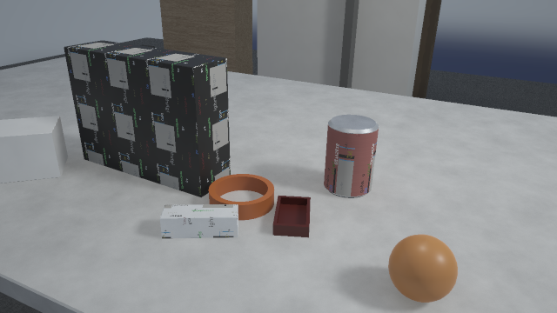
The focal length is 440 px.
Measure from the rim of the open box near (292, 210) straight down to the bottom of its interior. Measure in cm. 1.1
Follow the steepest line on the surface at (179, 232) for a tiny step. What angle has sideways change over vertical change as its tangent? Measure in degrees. 0
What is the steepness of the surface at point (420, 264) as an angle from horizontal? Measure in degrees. 50
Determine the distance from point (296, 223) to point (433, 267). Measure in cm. 20.4
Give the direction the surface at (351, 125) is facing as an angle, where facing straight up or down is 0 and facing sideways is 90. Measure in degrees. 1
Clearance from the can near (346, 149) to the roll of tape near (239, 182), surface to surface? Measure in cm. 8.6
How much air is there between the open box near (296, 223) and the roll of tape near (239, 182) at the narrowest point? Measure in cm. 0.6
